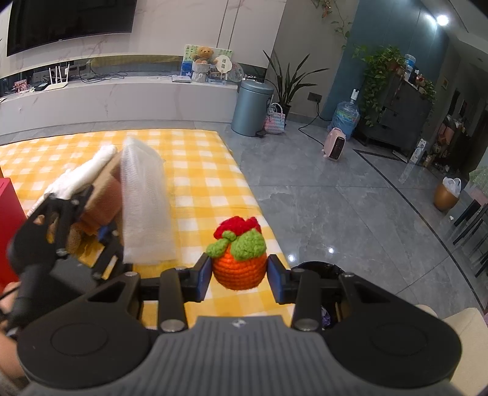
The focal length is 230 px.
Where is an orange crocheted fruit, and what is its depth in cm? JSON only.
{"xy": [234, 275], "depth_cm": 11.6}
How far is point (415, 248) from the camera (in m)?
1.084
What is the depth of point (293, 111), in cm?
212.7
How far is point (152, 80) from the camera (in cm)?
140.4
